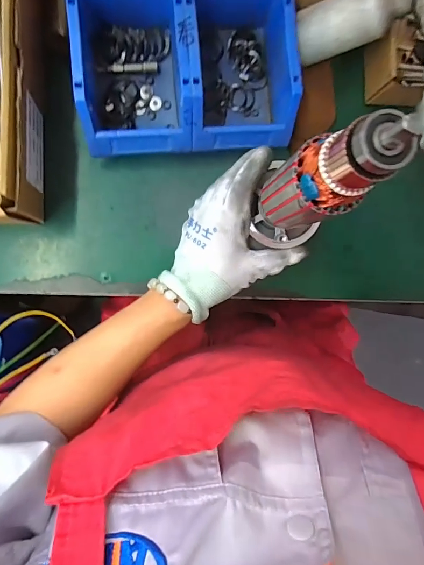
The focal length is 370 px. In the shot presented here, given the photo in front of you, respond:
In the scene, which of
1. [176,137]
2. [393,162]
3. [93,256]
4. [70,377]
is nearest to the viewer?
[393,162]

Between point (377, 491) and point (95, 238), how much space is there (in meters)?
0.35

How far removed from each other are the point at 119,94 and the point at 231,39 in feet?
0.47

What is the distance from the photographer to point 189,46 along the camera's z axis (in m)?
0.34

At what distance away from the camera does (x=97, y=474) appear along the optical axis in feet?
0.69

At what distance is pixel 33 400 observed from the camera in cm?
30.7

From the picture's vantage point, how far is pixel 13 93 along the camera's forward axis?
11.85 inches

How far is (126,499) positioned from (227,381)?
9.4cm

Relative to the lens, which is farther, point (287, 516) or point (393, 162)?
point (287, 516)

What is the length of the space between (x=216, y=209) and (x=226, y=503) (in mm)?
226

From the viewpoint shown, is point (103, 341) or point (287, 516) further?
point (103, 341)

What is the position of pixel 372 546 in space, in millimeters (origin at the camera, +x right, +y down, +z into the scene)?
(85, 139, 195)

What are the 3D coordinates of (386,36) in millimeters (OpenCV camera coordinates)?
(185, -260, 386)

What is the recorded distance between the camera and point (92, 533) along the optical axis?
0.18m

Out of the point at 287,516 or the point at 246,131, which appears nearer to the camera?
the point at 287,516

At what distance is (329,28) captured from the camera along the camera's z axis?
366 mm

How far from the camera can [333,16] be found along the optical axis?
363mm

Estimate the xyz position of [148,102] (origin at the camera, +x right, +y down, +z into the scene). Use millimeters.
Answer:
(-71, -201, 407)

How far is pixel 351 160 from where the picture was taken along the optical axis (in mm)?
191

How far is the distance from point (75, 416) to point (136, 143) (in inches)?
10.53

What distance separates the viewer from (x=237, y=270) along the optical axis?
13.26 inches

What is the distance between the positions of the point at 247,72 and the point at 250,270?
0.24 m

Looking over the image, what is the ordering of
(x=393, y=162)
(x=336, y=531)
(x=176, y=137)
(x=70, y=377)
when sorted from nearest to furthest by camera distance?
(x=393, y=162)
(x=336, y=531)
(x=70, y=377)
(x=176, y=137)
